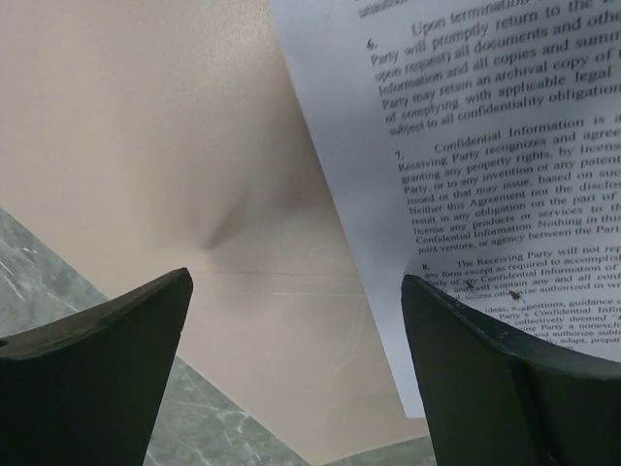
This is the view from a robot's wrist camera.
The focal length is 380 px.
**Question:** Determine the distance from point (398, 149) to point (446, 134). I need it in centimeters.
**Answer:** 1.6

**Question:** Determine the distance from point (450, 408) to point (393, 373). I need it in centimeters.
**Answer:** 9.3

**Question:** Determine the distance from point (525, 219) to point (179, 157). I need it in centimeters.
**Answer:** 12.7

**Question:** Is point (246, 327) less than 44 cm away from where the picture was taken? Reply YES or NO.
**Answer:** YES

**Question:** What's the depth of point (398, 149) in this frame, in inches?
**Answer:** 5.0

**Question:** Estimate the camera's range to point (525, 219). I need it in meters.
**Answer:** 0.133

